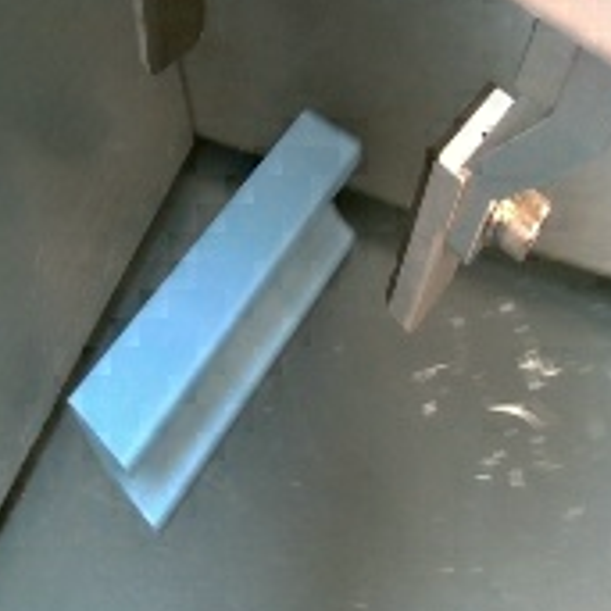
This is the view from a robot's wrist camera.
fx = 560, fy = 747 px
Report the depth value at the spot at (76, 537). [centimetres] 15.9
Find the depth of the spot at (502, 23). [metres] 0.187
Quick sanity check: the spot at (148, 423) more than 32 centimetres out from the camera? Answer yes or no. no
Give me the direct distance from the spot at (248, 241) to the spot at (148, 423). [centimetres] 4.8
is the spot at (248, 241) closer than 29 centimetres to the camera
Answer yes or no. yes
